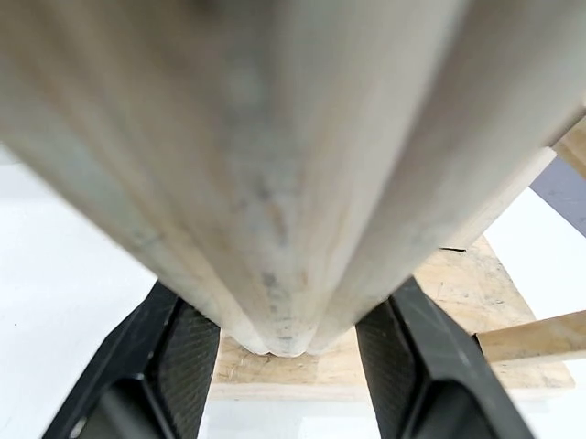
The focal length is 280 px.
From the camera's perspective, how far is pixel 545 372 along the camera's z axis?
170 mm

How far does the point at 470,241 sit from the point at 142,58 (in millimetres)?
244

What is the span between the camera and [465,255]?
218mm

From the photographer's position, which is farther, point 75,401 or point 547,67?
point 75,401

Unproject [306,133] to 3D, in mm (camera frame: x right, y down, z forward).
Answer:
(2, -13, 35)

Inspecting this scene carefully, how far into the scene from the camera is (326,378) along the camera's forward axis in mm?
134

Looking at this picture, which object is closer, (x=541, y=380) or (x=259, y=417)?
(x=259, y=417)

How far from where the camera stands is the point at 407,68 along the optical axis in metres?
0.03

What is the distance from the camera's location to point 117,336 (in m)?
0.06

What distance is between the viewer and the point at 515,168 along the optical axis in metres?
0.04

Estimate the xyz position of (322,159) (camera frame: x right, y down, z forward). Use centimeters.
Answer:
(0.5, -1.1, 3.8)

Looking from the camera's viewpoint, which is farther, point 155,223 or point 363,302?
point 363,302

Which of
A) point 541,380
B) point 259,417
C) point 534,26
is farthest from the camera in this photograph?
point 541,380

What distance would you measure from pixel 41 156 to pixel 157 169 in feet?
0.05

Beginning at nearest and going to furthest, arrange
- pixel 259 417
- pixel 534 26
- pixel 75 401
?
pixel 534 26 < pixel 75 401 < pixel 259 417

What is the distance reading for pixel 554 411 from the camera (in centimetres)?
15.8

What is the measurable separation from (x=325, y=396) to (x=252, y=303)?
9.8cm

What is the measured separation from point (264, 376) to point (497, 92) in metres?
0.13

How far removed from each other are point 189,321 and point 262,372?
0.08 metres

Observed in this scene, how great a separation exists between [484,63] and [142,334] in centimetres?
7.3

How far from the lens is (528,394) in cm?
15.9

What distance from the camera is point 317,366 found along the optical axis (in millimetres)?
137

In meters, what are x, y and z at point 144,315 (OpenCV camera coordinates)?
(-0.033, 0.018, 0.063)
